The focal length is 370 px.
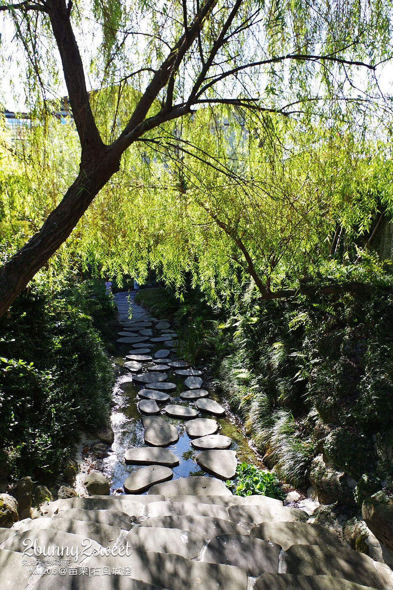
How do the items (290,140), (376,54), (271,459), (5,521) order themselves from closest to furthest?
(5,521)
(376,54)
(290,140)
(271,459)

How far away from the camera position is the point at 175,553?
2119 millimetres

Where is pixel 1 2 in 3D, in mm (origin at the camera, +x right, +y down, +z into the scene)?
(-1231, -1851, 2363)

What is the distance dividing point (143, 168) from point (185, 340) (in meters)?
4.76

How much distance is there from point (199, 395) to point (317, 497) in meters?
2.81

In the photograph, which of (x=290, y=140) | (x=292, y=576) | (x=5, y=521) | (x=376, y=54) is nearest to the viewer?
(x=292, y=576)

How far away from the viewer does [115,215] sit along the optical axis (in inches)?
144

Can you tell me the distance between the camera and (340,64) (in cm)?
279

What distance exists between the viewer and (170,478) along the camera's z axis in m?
3.86

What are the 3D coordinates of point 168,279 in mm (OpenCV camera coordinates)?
(-399, -223, 5277)

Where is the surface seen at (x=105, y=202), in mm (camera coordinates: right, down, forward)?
(-870, -888, 3588)

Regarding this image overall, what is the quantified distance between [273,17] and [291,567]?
12.3ft

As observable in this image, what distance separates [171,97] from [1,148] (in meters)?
1.32

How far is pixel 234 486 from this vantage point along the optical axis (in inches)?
145

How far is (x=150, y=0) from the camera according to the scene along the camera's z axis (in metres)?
2.83

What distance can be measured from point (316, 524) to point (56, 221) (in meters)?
2.79

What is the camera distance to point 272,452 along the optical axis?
4.03 meters

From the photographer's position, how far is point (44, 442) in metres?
3.30

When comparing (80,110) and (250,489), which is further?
(250,489)

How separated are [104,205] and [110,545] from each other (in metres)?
2.73

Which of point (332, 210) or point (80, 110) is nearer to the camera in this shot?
point (80, 110)

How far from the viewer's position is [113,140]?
125 inches

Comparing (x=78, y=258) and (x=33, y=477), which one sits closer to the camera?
(x=33, y=477)
